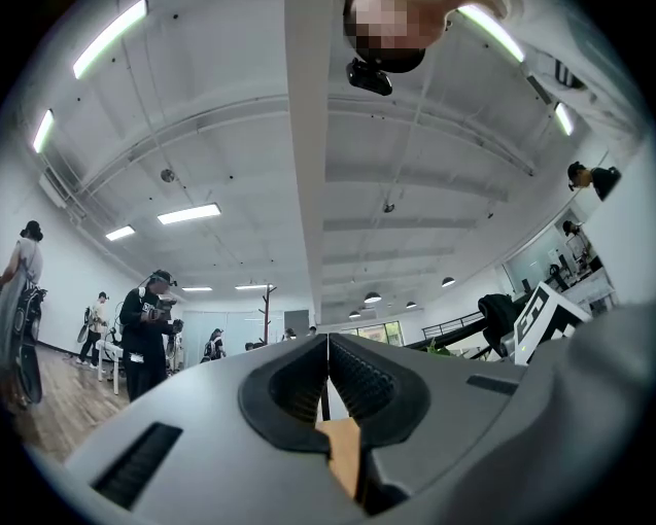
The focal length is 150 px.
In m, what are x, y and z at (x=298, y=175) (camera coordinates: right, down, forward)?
(-0.215, -0.627, 1.019)

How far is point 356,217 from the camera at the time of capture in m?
3.726

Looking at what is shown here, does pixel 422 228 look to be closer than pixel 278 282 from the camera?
Yes

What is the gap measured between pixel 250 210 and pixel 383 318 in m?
8.011

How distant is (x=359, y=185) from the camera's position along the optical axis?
287.9 centimetres

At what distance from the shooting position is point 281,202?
3.101 metres

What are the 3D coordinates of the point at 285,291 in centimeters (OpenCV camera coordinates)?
(-181.9, 127.0, 650.9)

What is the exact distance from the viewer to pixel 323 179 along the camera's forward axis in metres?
1.128

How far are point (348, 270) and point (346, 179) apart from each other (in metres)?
3.644

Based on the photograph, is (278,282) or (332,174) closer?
(332,174)

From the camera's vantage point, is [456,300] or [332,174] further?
[456,300]

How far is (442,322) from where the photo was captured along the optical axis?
21.669ft

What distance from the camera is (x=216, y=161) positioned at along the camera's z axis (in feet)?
6.655

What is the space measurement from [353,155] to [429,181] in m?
1.776

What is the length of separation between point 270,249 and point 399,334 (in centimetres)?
765.3

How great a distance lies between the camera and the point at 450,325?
6216 millimetres

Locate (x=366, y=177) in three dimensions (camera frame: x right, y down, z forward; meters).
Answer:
(0.714, -1.596, 2.649)

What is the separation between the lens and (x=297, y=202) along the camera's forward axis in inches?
124.46

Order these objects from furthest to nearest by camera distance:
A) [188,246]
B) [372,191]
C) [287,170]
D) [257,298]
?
[257,298], [188,246], [372,191], [287,170]

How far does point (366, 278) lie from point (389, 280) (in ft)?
3.937

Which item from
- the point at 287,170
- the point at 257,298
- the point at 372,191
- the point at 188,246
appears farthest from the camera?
the point at 257,298

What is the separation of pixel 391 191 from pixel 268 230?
10.009ft

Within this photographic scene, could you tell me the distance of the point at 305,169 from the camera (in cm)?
99.7
